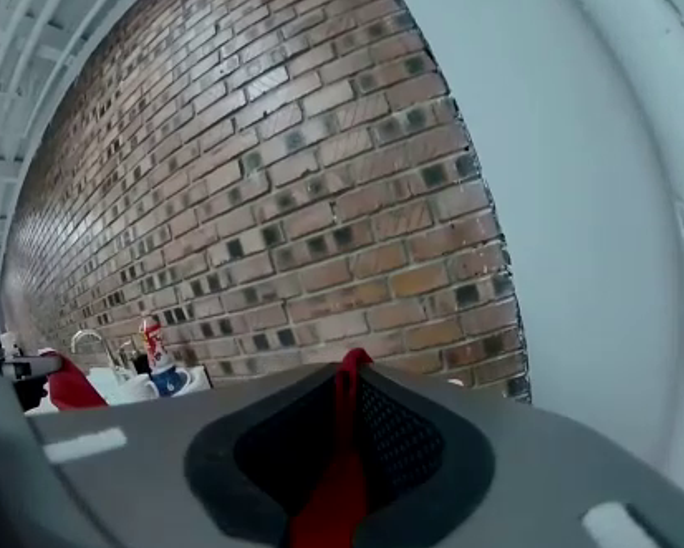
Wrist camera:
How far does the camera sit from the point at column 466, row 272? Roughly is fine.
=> 451 mm.
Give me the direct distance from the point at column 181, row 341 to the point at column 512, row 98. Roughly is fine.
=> 1057 mm.
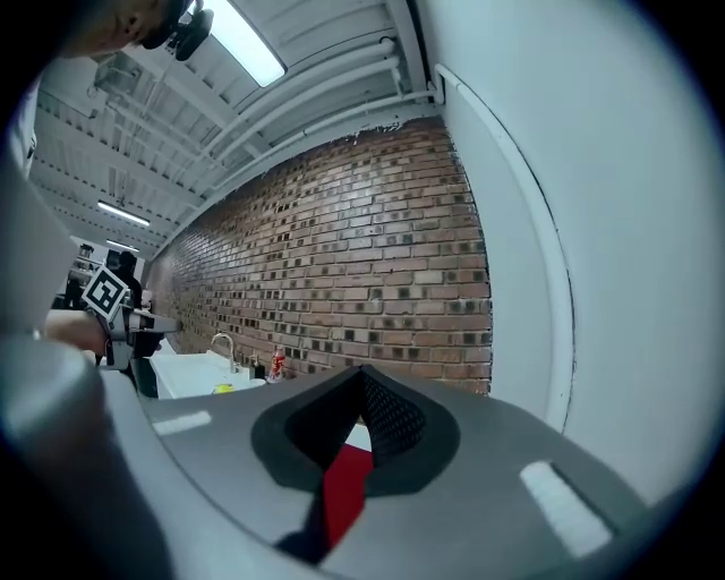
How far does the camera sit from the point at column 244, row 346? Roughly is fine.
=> 951 mm.
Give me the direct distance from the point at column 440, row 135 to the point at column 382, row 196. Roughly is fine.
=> 561 mm.
